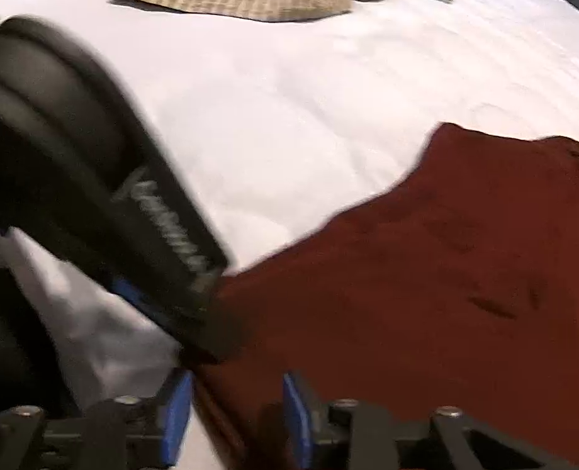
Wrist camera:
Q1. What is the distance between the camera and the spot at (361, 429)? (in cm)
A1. 8.6cm

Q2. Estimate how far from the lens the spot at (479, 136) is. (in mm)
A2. 333mm

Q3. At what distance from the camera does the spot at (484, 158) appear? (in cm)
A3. 32.0cm

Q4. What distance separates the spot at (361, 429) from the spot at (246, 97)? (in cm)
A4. 28.1cm

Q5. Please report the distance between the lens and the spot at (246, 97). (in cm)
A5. 32.8cm

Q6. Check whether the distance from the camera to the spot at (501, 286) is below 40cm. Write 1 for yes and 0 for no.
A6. 1

